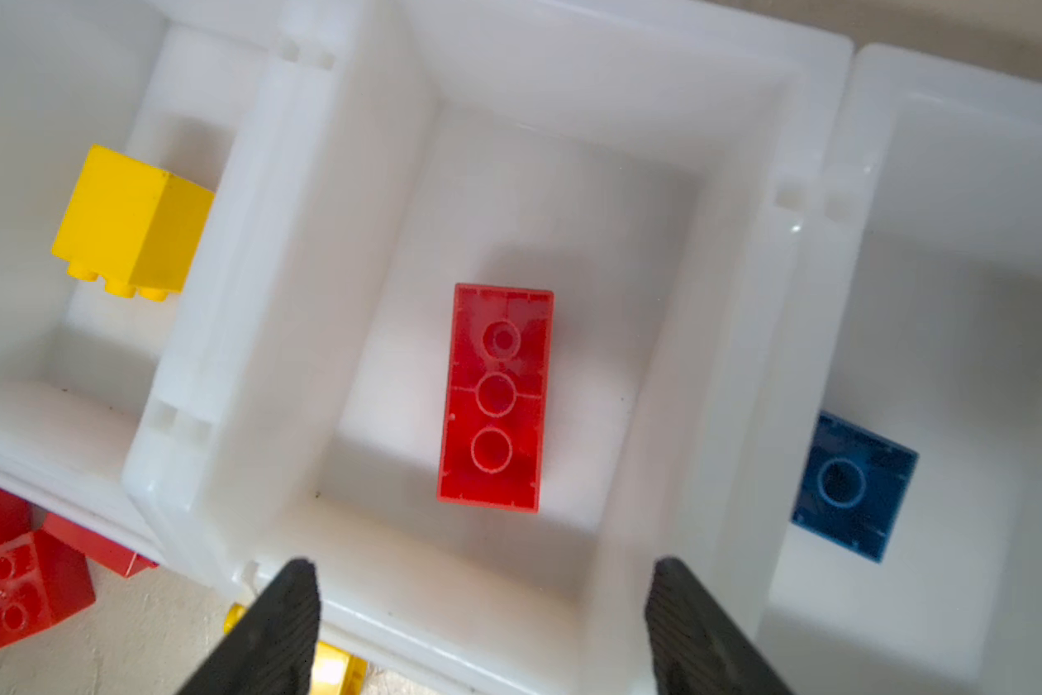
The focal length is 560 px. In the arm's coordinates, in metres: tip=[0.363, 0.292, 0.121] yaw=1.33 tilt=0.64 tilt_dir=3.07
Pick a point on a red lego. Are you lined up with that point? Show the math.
Red lego: at (490, 462)
Where the gripper would land if lowered vertically: (517, 506)
Offset right in the image ~ -0.008 m
Offset up in the image ~ 0.012 m
Image right, in the arm's axes = (cos(yaw), sin(yaw)) = (cos(1.33), sin(1.33)) = (0.238, 0.971)
Image up, in the arm's axes = (-sin(yaw), cos(yaw)) = (-0.971, 0.238)
Move = offset right * image right + offset up * image up = -0.008 * (0.238, 0.971) + 0.012 * (-0.971, 0.238) = (-0.014, -0.005) m
Goal = tip + move = (0.363, 0.292) + (-0.014, -0.005) = (0.349, 0.287) m
Length of the move = sqrt((-0.014)**2 + (-0.005)**2) = 0.015 m
Lined up (within 0.02 m)? 0.015 < 0.02, so yes
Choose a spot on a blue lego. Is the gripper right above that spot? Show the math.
Blue lego: at (859, 468)
Where the gripper would land if lowered vertically: (517, 506)
Offset right in the image ~ 0.100 m
Offset up in the image ~ 0.012 m
Image right, in the arm's axes = (cos(yaw), sin(yaw)) = (cos(1.33), sin(1.33)) = (0.238, 0.971)
Image up, in the arm's axes = (-sin(yaw), cos(yaw)) = (-0.971, 0.238)
Move = offset right * image right + offset up * image up = 0.100 * (0.238, 0.971) + 0.012 * (-0.971, 0.238) = (0.012, 0.100) m
Goal = tip + move = (0.363, 0.292) + (0.012, 0.100) = (0.375, 0.392) m
Length of the move = sqrt(0.012**2 + 0.100**2) = 0.101 m
Lined up (within 0.02 m)? 0.101 >= 0.02, so no
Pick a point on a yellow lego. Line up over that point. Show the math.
Yellow lego: at (138, 214)
Where the gripper would land if lowered vertically: (517, 506)
Offset right in the image ~ -0.128 m
Offset up in the image ~ 0.087 m
Image right, in the arm's axes = (cos(yaw), sin(yaw)) = (cos(1.33), sin(1.33)) = (0.238, 0.971)
Image up, in the arm's axes = (-sin(yaw), cos(yaw)) = (-0.971, 0.238)
Move = offset right * image right + offset up * image up = -0.128 * (0.238, 0.971) + 0.087 * (-0.971, 0.238) = (-0.115, -0.104) m
Goal = tip + move = (0.363, 0.292) + (-0.115, -0.104) = (0.248, 0.188) m
Length of the move = sqrt((-0.115)**2 + (-0.104)**2) = 0.155 m
Lined up before moving (within 0.02 m)? 0.155 >= 0.02, so no
